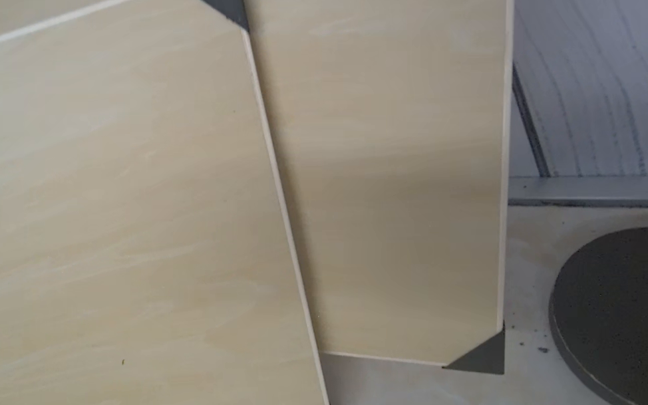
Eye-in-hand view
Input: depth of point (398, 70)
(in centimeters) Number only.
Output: 20.7
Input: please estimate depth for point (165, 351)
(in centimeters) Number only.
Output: 24.6
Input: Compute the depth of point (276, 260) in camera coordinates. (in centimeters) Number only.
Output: 24.3
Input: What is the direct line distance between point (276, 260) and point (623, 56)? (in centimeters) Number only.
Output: 26.6
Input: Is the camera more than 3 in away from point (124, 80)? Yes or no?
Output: yes
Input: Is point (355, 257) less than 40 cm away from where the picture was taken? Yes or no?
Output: yes
